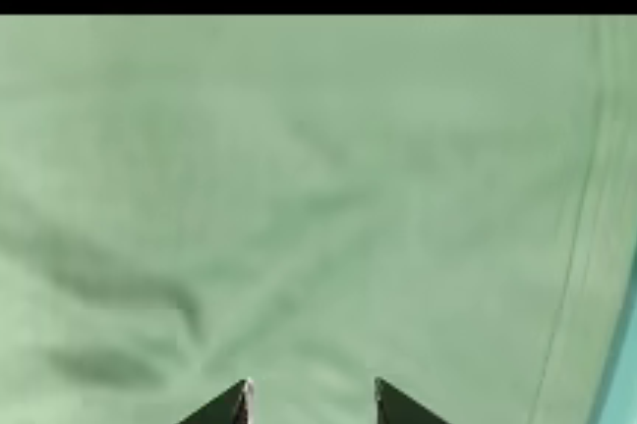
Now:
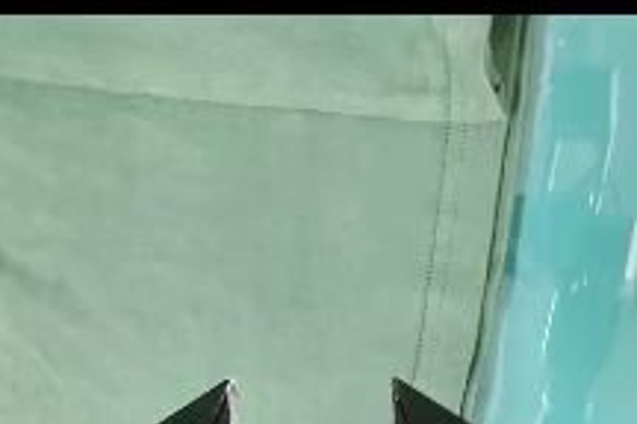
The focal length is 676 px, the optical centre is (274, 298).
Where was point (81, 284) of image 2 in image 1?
[223, 309]
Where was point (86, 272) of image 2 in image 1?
[230, 299]
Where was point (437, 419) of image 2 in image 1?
on the gripper
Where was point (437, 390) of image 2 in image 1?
out of view
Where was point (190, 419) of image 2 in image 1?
on the gripper
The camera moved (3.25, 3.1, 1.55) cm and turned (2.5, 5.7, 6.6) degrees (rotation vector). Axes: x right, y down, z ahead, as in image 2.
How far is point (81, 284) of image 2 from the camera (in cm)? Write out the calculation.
In image 1: (223, 309)
Lens distortion: small
Without the rotation = (223, 309) rotated by (-2.5, -5.7, -6.6) degrees = (158, 349)
Shift in x = 158 - 81 = 77 px
Pixels from centre = 158 - 274 = -116 px
Depth = (focal length * move right - pixels from centre * move ahead) / shift = (676 * 3.25 - (-116) * 1.55) / 77 = (2197 - (-179.8)) / 77 = 2376.8 / 77 = 30.9 cm
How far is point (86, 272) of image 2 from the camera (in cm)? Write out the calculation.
In image 1: (230, 299)
Lens distortion: small
Without the rotation = (230, 299) rotated by (-2.5, -5.7, -6.6) degrees = (164, 338)
Shift in x = 164 - 86 = 78 px
Pixels from centre = 164 - 274 = -110 px
Depth = (focal length * move right - pixels from centre * move ahead) / shift = (676 * 3.25 - (-110) * 1.55) / 78 = (2197 - (-170.5)) / 78 = 2367.5 / 78 = 30.4 cm
